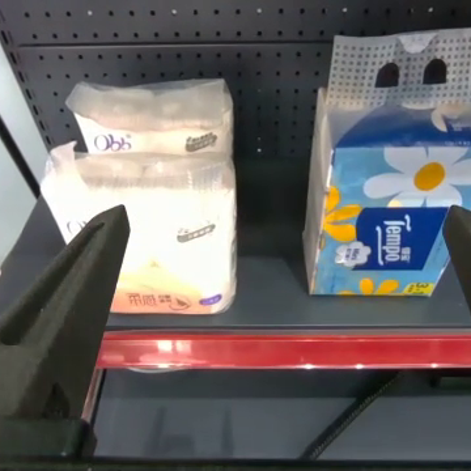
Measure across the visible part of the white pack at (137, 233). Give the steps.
Physical size ≈ 16.3 cm
Opposite edges: (136, 312), (140, 154)
Size in pixels = √((140 − 136)² + (312 − 154)²) = 158 px
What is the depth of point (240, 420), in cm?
76.5
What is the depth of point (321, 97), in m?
0.385
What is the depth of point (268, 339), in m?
0.453
